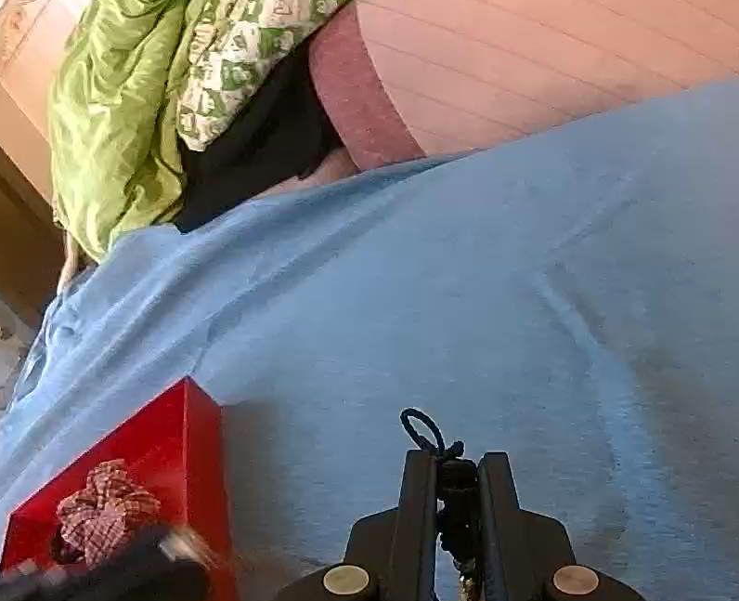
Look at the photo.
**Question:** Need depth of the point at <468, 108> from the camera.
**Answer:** 18.9 inches

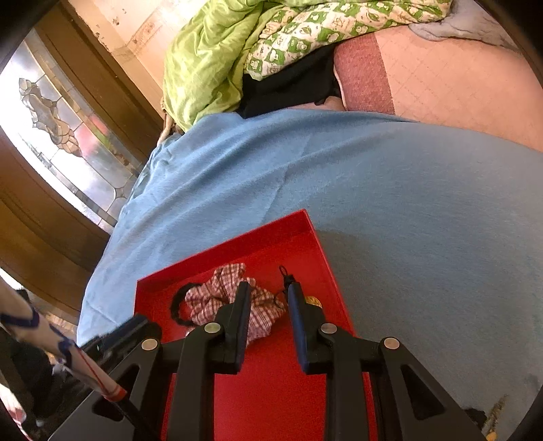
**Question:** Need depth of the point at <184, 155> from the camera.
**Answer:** 18.0 inches

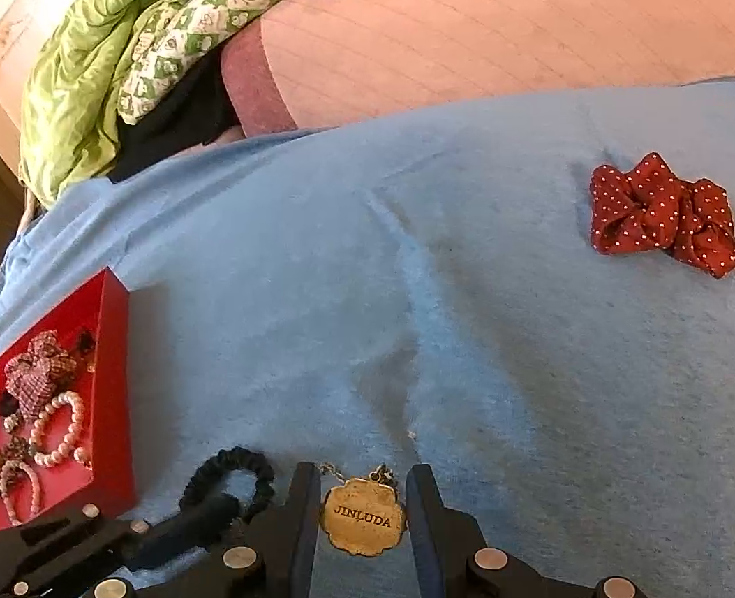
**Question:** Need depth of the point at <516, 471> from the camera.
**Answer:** 5.9 inches

